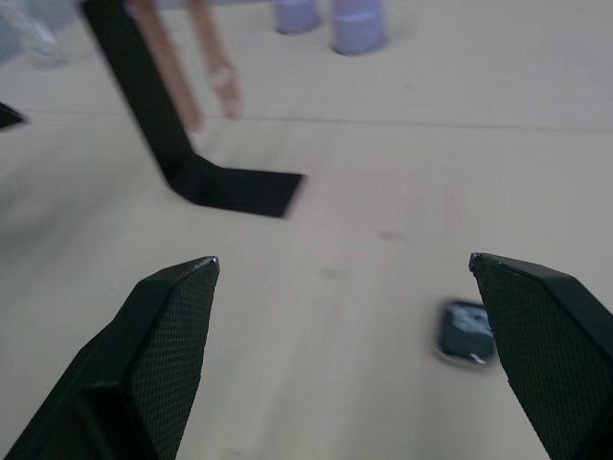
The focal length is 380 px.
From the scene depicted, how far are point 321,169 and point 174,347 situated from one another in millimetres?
299

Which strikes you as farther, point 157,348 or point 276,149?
point 276,149

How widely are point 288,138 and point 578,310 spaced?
36.0cm

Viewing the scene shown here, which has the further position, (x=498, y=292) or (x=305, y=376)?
(x=305, y=376)

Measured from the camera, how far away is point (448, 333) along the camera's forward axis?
8.65 inches

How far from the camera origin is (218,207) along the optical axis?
34.1 cm

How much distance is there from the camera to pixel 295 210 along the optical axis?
32.5 cm

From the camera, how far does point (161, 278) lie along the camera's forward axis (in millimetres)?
78

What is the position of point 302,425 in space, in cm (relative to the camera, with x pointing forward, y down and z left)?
(20.7, 10.6, 0.2)

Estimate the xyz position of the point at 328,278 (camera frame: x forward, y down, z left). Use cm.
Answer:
(27.0, 3.4, -1.6)

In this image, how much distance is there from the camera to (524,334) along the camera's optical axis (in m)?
0.079

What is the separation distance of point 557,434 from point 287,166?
32.3 centimetres

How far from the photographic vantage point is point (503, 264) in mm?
89

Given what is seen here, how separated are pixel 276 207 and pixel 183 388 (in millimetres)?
257

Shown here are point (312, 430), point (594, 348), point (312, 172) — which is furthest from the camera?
point (312, 172)

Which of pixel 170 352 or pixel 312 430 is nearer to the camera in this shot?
pixel 170 352

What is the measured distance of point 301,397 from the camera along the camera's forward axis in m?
0.217

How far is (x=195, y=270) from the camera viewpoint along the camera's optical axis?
0.087m

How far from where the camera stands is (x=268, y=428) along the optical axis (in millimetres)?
209

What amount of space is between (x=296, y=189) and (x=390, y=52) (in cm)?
28.1

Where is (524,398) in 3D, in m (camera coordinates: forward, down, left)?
(0.080, 0.035, -0.046)

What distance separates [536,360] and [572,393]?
0.033ft

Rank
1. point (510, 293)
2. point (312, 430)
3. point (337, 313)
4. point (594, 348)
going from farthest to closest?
point (337, 313), point (312, 430), point (510, 293), point (594, 348)
